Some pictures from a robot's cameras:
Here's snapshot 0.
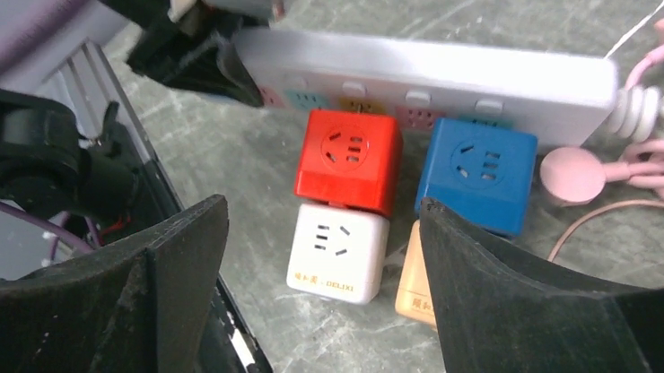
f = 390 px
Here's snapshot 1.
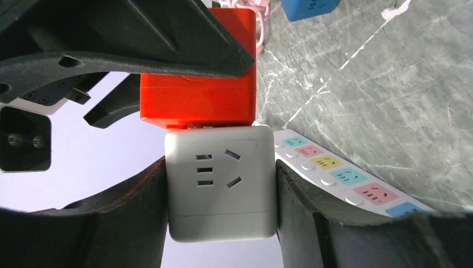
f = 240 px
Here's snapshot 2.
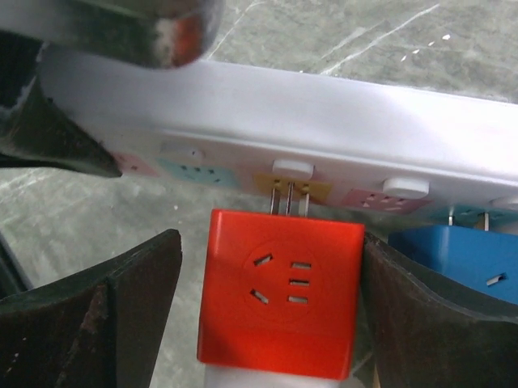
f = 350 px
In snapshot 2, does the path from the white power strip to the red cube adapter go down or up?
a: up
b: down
b: down
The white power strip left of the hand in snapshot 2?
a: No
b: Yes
b: Yes
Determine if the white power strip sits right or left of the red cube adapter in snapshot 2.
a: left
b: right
a: left
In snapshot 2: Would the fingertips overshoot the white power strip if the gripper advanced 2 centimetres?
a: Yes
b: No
a: Yes
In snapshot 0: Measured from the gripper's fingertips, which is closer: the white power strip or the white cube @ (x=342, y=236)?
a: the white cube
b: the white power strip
a: the white cube
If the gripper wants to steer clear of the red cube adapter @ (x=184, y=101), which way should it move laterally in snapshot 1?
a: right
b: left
a: right
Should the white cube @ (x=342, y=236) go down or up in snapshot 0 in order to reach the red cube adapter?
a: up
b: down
a: up
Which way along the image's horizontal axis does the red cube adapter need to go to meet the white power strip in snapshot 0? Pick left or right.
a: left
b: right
b: right
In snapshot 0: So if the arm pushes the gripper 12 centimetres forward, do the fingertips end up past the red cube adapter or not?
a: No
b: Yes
b: Yes
